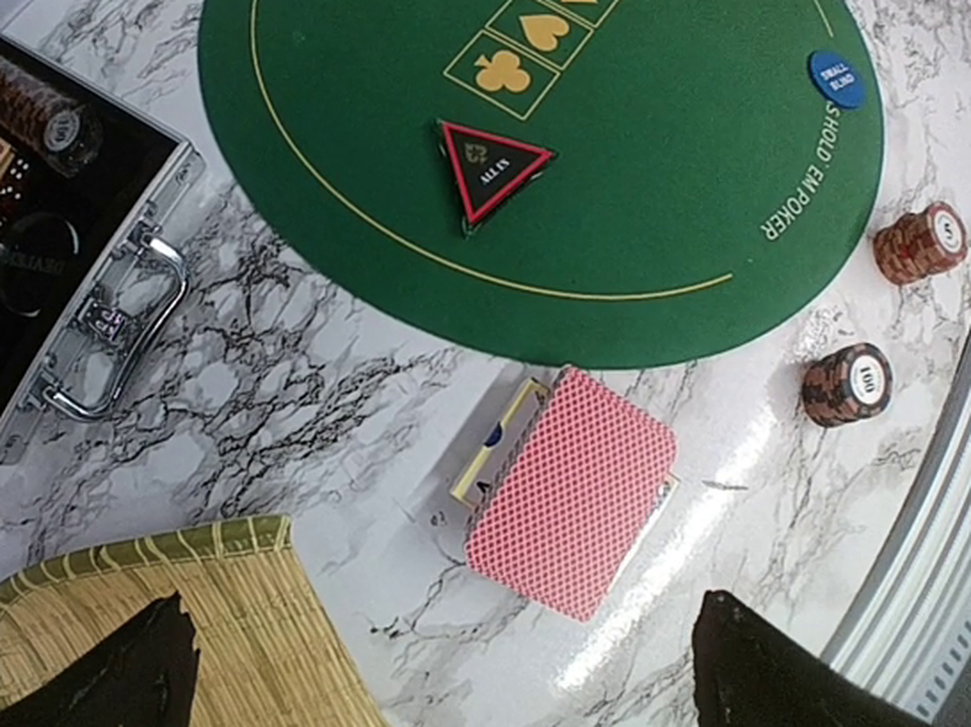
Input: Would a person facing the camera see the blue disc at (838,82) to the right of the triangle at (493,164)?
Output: no
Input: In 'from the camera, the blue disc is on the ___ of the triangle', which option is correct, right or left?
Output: right
